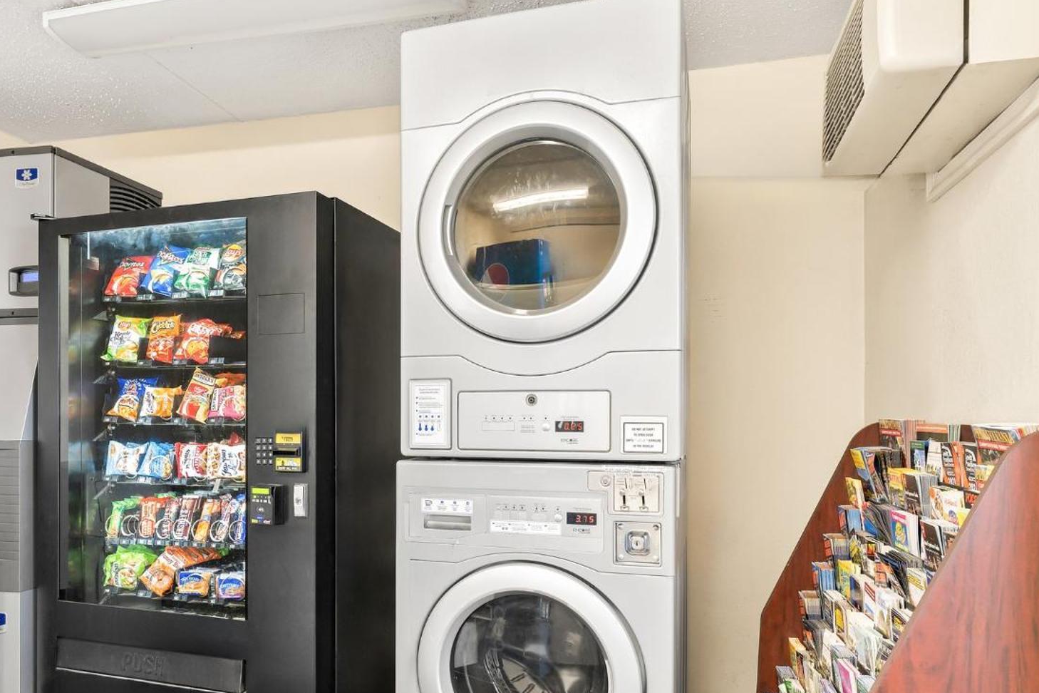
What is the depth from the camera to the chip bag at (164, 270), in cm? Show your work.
Edges: (175, 245), (155, 294)
True span across the view: about 16.4 cm
Apparent span = sqrt((175 - 155)^2 + (294 - 245)^2) = 53 px
Focal length: about 820 px
Depth = focal length * true span / apparent span = 820 * 16.4 / 53 = 253.7 cm
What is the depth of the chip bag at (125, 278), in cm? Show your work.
Edges: (103, 294), (153, 257)
True span across the view: about 19.8 cm
Apparent span = sqrt((153 - 103)^2 + (294 - 257)^2) = 62 px
Depth = focal length * true span / apparent span = 820 * 19.8 / 62 = 261.9 cm
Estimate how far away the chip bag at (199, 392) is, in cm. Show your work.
Edges: (205, 371), (187, 420)
True span across the view: about 16.2 cm
Apparent span = sqrt((205 - 187)^2 + (420 - 371)^2) = 52 px
Depth = focal length * true span / apparent span = 820 * 16.2 / 52 = 255.5 cm
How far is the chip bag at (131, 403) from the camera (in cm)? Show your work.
Edges: (137, 378), (121, 421)
True span across the view: about 14.9 cm
Apparent span = sqrt((137 - 121)^2 + (421 - 378)^2) = 46 px
Depth = focal length * true span / apparent span = 820 * 14.9 / 46 = 265.6 cm
